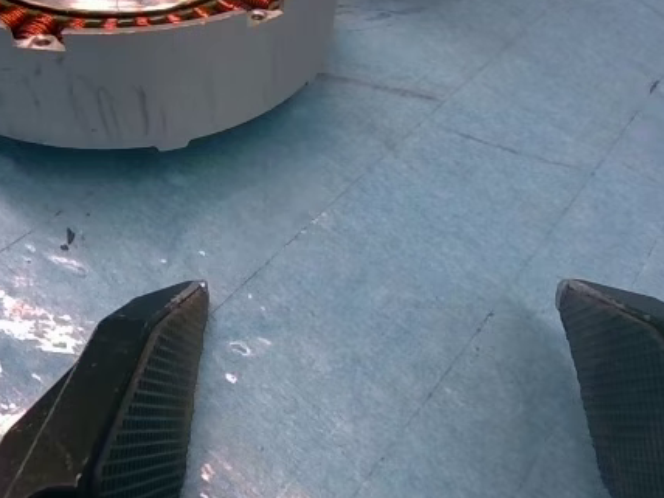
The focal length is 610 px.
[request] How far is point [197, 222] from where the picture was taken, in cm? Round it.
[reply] 12
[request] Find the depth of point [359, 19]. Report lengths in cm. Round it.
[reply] 16
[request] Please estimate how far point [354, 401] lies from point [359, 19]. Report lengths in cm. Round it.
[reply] 10
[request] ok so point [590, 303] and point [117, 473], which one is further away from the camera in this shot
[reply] point [590, 303]
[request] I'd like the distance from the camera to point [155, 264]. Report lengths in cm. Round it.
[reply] 11
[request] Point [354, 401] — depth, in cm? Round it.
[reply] 10
